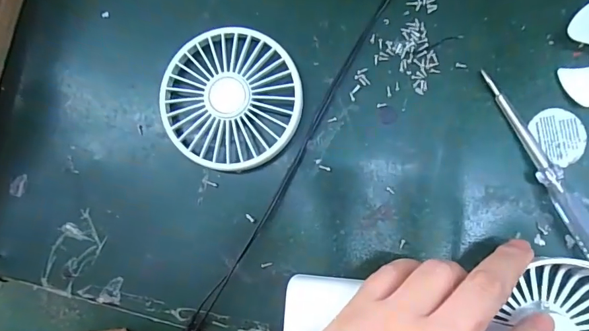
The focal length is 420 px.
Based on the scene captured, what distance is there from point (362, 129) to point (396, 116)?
0.022 meters

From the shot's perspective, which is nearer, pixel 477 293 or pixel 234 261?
pixel 477 293

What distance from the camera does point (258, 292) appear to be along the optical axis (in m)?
0.258

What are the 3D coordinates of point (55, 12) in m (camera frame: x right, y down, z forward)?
(-0.166, -0.106, 0.293)

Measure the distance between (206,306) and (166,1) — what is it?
201 mm

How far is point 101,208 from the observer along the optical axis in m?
0.276

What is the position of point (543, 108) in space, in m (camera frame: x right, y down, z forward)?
(0.147, -0.034, 0.248)

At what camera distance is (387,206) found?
10.04 inches

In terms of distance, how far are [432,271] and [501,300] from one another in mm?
32

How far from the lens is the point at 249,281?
0.258 metres

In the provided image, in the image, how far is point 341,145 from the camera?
0.261 meters

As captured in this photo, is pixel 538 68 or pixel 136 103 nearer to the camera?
pixel 538 68

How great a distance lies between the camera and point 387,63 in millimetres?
262

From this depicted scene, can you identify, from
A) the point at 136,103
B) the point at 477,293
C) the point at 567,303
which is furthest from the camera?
the point at 136,103

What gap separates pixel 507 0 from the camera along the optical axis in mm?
255

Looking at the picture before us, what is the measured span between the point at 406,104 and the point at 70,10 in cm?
23.6

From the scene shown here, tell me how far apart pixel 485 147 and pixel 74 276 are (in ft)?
0.880

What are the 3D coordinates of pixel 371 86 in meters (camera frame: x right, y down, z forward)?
(0.048, -0.049, 0.262)

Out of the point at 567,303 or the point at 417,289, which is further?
the point at 567,303

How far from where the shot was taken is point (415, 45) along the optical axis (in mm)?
260

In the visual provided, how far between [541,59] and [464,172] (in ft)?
0.266

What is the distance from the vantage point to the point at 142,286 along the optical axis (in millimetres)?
265

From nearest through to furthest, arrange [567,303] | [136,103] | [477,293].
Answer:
[477,293]
[567,303]
[136,103]
